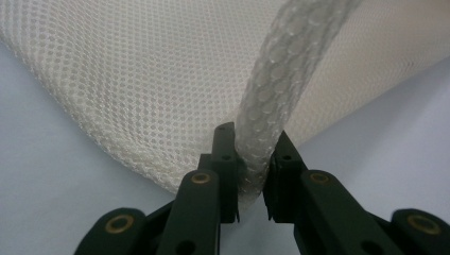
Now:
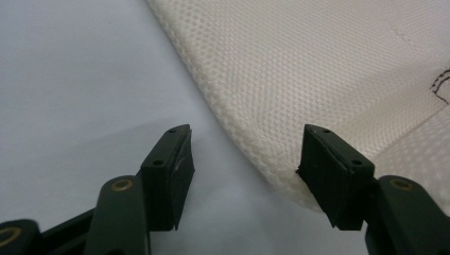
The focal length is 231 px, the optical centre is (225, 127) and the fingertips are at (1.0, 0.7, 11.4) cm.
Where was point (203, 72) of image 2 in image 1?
[74, 104]
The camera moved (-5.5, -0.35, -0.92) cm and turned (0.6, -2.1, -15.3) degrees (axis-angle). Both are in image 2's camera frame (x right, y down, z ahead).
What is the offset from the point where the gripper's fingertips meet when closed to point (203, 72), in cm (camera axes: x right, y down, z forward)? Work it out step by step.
Same point in image 1: (74, 104)
Lens distortion: small
Corrected for the turn = (74, 104) rotated by (-0.6, 2.1, 15.3) degrees = (97, 70)
Parallax in x = 97 - 203 = -106 px
Pixels from centre = 97 - 225 = -128 px
Depth = (focal length * move right - pixels from centre * move ahead) / parallax = (231 * (-5.5) - (-128) * (-0.92)) / (-106) = (-1270.5 - 117.76) / (-106) = -1388.26 / (-106) = 13.1 cm
Right of the camera = (x - centre x) * depth / focal length = (203 - 225) * 13.1 / 231 = -1.2 cm
Down from the camera = (y - centre y) * depth / focal length = (72 - 127) * 13.1 / 231 = -3.1 cm
From the fingertips = (right, down, depth) - fingertips = (-1.2, -3.1, 13.1) - (1.0, 0.7, 11.4) = (-2.2, -3.8, 1.7) cm
Between the fingers? no
